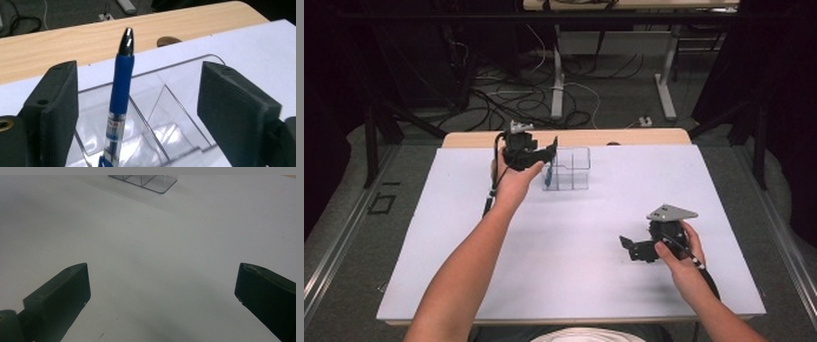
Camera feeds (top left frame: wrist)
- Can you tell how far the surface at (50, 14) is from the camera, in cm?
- About 132.6 cm
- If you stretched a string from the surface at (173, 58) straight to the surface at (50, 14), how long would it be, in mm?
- About 1177 mm
